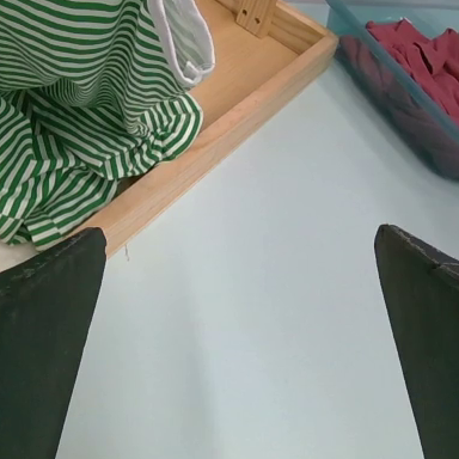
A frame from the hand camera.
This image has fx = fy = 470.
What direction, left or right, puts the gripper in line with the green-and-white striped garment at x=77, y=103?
Left.
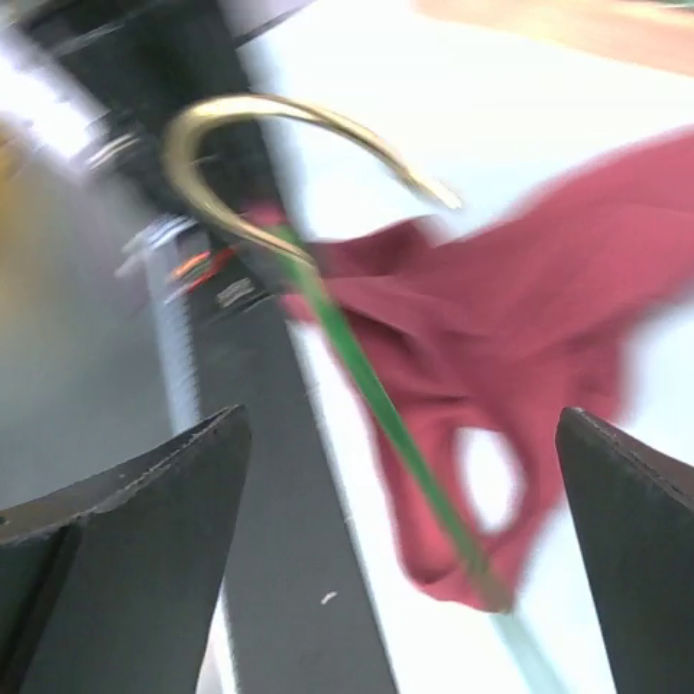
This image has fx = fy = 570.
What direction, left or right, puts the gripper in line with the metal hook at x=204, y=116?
Left.
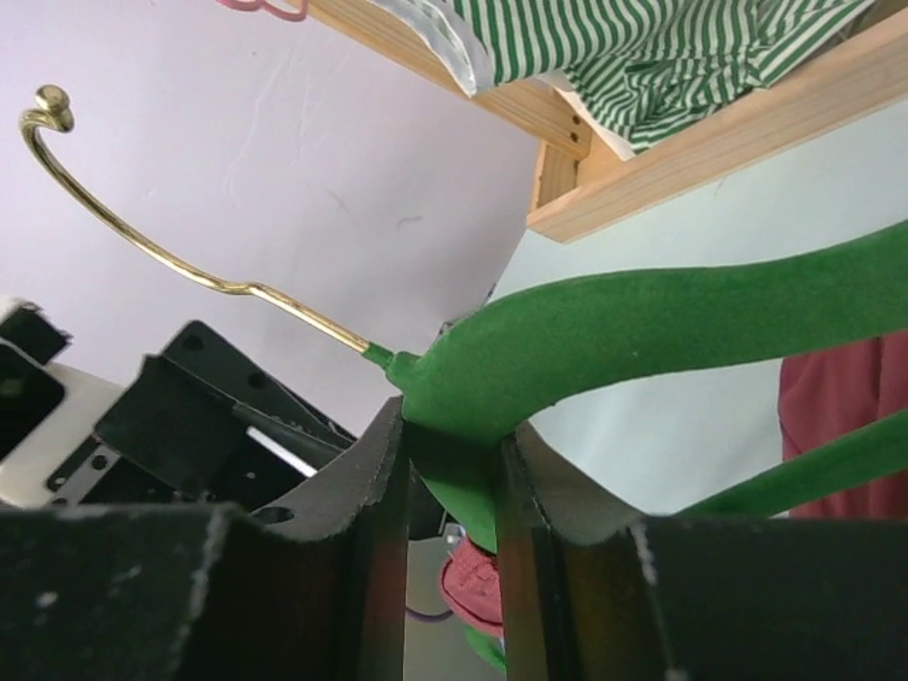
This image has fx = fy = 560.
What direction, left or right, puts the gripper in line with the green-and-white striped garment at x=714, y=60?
Right.
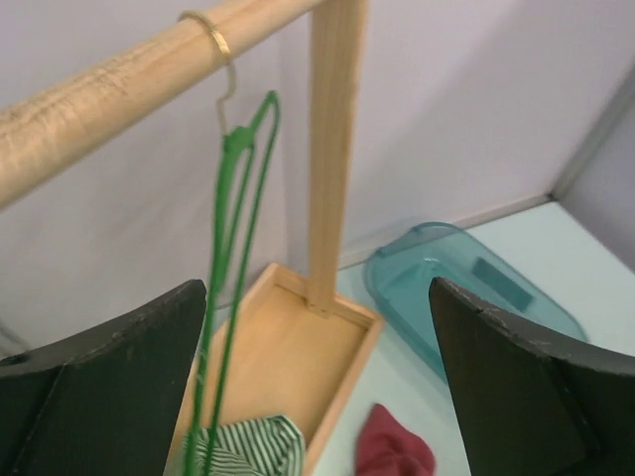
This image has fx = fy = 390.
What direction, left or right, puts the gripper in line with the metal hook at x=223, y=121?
Left.
